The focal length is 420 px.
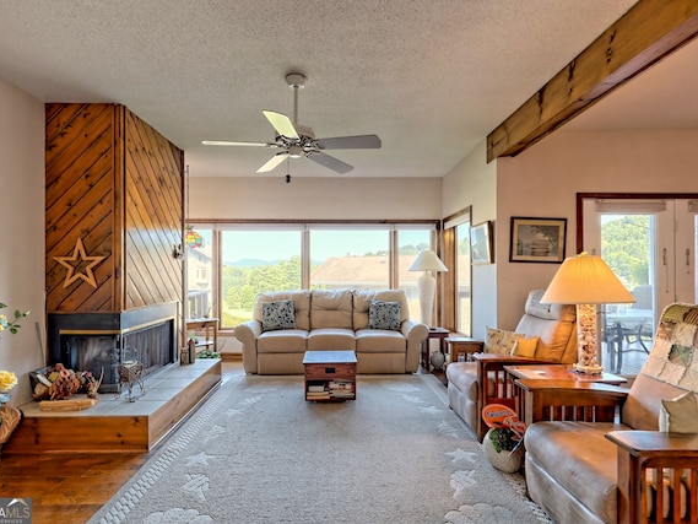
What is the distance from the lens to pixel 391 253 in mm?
6400

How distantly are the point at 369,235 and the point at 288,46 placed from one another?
403cm

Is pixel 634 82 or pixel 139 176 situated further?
pixel 139 176

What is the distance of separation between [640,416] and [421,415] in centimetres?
172

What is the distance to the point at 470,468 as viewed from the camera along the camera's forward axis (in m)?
2.60

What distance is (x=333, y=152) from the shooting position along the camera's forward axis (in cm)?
491

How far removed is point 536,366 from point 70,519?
2.86 meters

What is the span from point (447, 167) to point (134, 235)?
3968 millimetres

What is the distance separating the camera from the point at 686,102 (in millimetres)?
3453

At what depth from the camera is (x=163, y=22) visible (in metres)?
2.28

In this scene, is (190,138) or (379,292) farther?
(379,292)

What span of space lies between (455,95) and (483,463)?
8.76 feet

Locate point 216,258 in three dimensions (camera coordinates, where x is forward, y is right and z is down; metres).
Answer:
(6.29, -2.01, -0.06)

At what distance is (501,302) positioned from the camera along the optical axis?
4.16 m

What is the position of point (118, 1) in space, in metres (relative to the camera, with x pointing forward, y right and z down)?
(2.10, -1.17, -1.32)

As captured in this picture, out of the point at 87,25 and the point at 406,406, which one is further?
the point at 406,406

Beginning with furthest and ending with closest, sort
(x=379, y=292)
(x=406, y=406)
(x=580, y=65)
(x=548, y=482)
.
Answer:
(x=379, y=292) > (x=406, y=406) > (x=580, y=65) > (x=548, y=482)

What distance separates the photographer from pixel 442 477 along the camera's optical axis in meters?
2.48

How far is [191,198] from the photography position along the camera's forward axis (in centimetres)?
624

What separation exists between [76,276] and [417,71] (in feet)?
10.3

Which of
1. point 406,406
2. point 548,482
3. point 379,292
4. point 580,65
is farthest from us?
point 379,292

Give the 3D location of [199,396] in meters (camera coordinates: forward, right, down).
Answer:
(3.93, -1.42, 1.28)

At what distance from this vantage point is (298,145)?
3023mm
